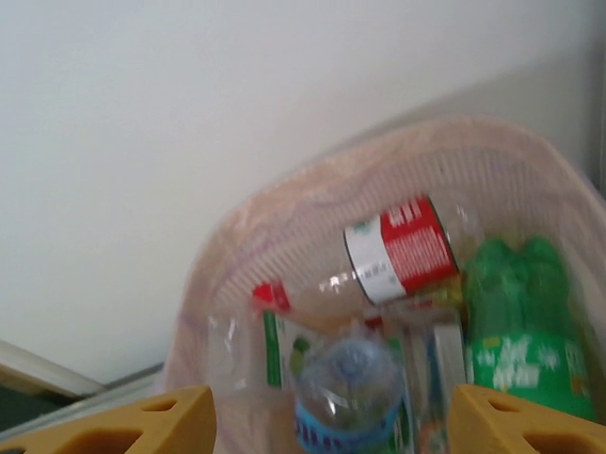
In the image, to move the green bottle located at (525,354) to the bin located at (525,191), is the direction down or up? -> Up
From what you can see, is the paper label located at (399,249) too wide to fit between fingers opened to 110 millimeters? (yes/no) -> No
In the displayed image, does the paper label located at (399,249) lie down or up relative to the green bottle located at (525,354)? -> Up
